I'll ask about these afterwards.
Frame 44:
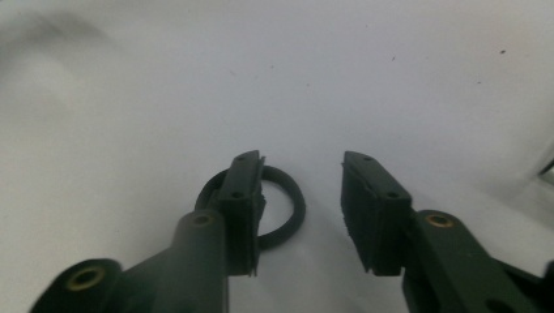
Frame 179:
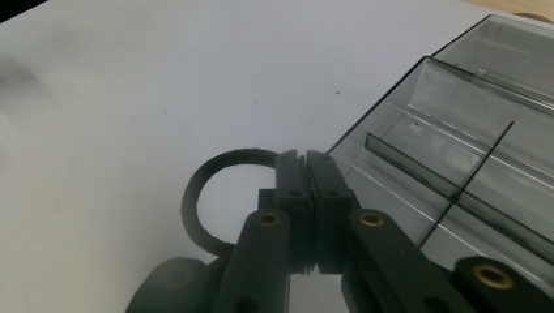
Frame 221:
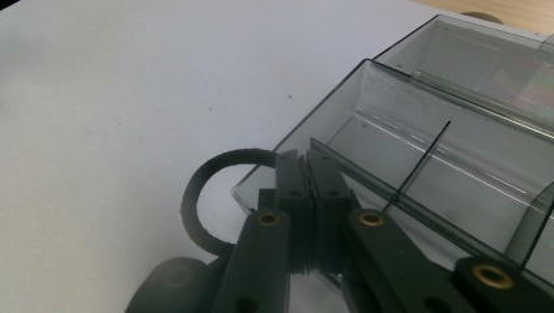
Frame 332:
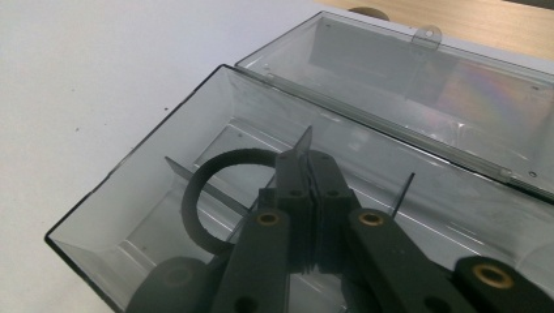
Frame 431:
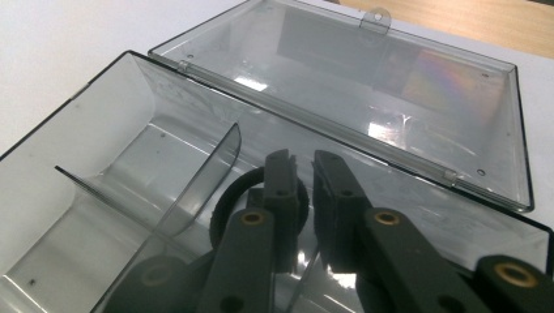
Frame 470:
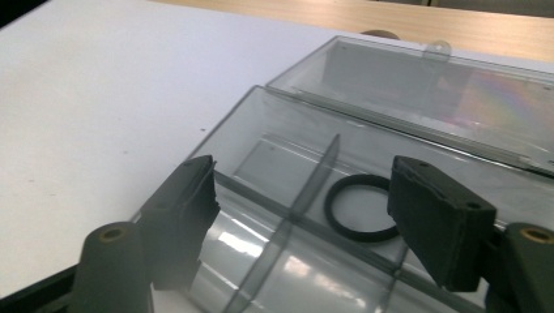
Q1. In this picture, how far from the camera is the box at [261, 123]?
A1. approximately 21.6 centimetres

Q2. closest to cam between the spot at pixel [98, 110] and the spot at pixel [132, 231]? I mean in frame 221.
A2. the spot at pixel [132, 231]

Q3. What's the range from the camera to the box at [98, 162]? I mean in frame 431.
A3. approximately 14.8 centimetres

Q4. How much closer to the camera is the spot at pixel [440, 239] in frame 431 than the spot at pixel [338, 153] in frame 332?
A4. 4.6 centimetres

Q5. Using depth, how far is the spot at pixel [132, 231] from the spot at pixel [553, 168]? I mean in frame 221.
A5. approximately 24.8 centimetres

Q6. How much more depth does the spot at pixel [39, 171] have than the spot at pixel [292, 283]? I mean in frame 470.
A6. approximately 8.9 centimetres

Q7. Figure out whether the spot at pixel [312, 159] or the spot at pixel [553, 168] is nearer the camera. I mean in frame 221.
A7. the spot at pixel [312, 159]

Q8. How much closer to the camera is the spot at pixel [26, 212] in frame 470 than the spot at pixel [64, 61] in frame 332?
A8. 3.9 centimetres

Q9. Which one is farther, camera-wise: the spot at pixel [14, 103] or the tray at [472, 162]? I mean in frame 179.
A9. the spot at pixel [14, 103]

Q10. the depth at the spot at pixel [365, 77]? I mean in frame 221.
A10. approximately 19.2 centimetres

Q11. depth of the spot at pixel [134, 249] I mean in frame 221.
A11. approximately 18.2 centimetres

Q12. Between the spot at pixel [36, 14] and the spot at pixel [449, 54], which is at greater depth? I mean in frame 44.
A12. the spot at pixel [36, 14]

